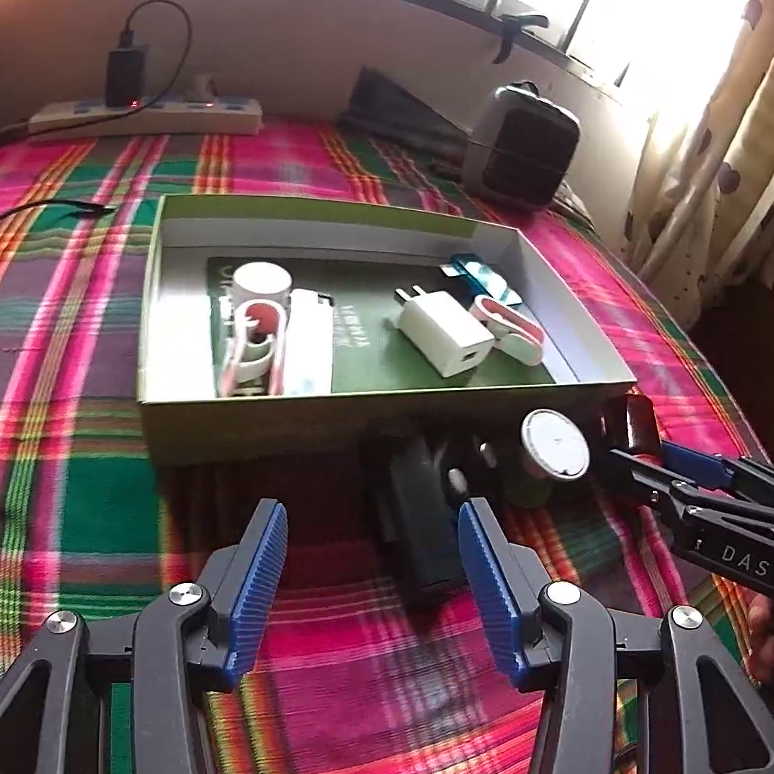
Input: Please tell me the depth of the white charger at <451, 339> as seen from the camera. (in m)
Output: 0.204 m
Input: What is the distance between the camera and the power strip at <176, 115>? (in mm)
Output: 338 mm
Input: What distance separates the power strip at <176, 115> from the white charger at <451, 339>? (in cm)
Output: 36.9 cm
